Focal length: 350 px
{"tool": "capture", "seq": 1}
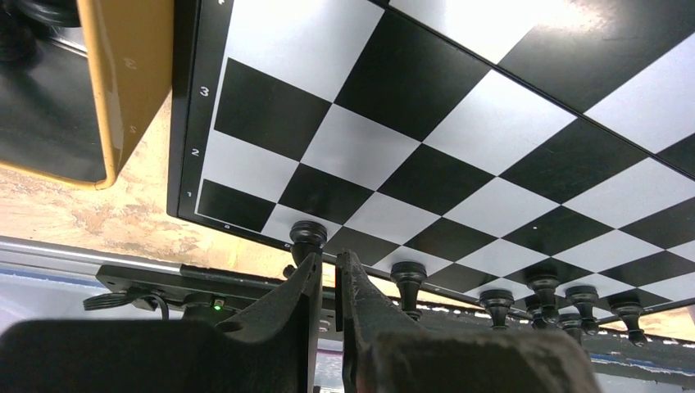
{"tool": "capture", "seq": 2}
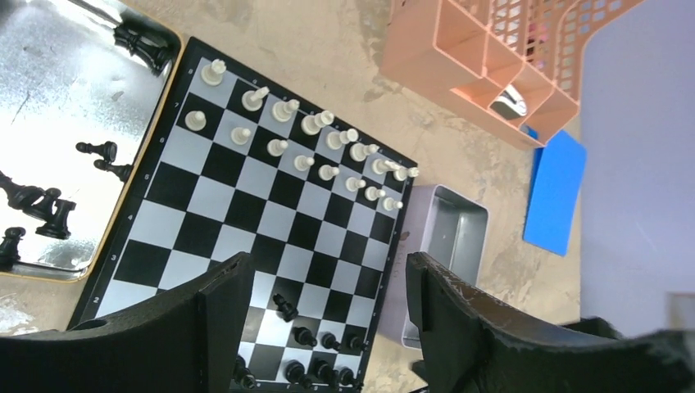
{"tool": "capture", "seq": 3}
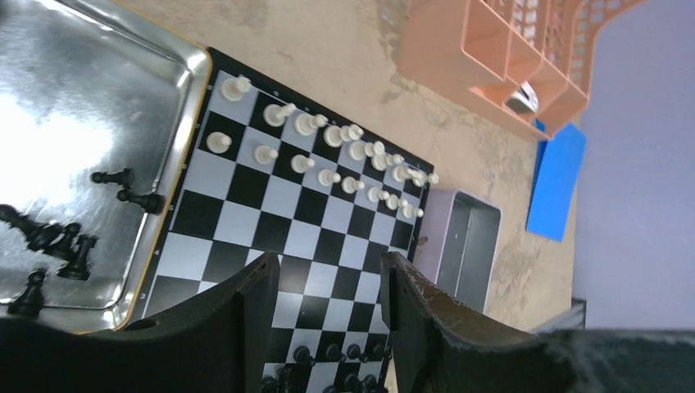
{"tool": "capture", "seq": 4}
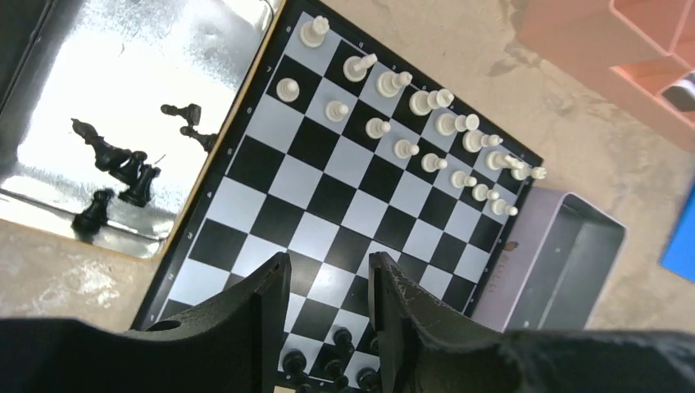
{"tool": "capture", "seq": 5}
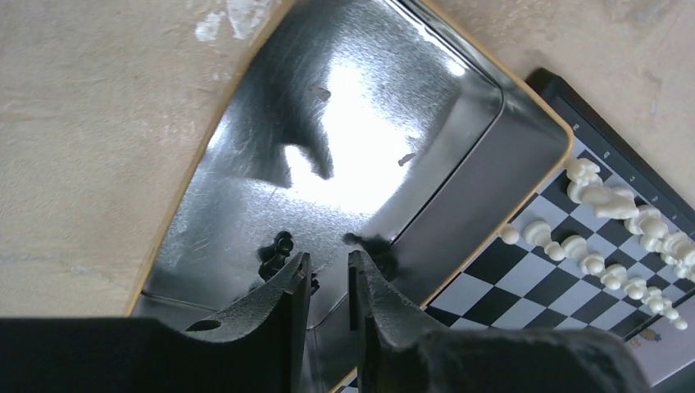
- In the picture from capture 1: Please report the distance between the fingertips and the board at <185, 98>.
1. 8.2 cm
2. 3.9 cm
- 1
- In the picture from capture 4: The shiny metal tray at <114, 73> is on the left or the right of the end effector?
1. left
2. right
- 1
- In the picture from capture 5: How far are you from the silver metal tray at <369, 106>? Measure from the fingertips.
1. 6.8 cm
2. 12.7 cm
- 1
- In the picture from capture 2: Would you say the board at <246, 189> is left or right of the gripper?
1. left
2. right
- 1
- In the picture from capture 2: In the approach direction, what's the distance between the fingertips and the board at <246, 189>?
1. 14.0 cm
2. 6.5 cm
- 1
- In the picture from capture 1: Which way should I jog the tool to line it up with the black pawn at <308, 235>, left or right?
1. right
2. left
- 2
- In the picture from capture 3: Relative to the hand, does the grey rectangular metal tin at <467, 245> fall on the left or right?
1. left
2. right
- 2
